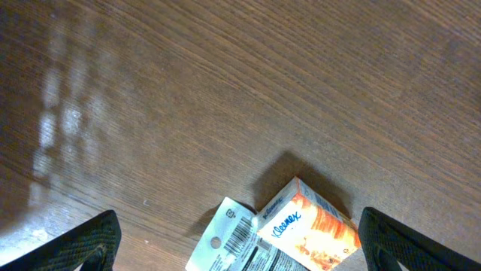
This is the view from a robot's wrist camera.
How should the TCP move, along its own three axes, to reach the packet at (304, 226)? Tell me briefly. -> Roughly 50 millimetres to the right, 74 millimetres down and 68 millimetres forward.
